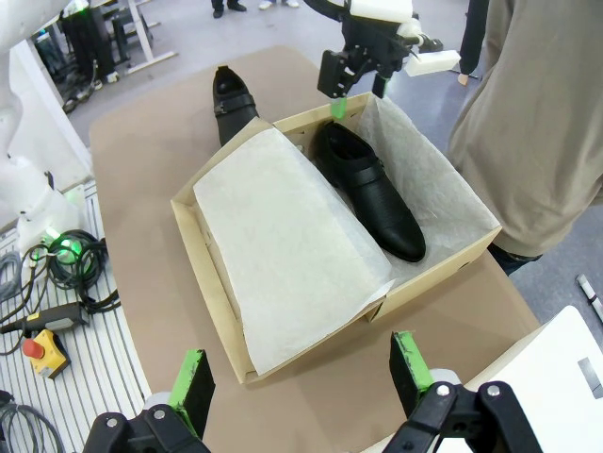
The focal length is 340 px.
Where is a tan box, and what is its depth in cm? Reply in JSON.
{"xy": [300, 126], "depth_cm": 49.8}
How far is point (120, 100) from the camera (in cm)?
227.2
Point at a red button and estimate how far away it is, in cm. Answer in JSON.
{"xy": [32, 349], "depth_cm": 49.0}
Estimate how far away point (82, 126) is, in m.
2.223
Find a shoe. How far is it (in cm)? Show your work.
Location: (349, 162)
Endpoints: (322, 128), (422, 258)
Apparent size = sqrt((422 - 322)^2 + (258 - 128)^2) = 164 px
Real size ≈ 24.7 cm
Depth = focal length * real size / apparent size = 340 * 24.7 / 164 = 51.2 cm
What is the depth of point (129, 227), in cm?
63.3
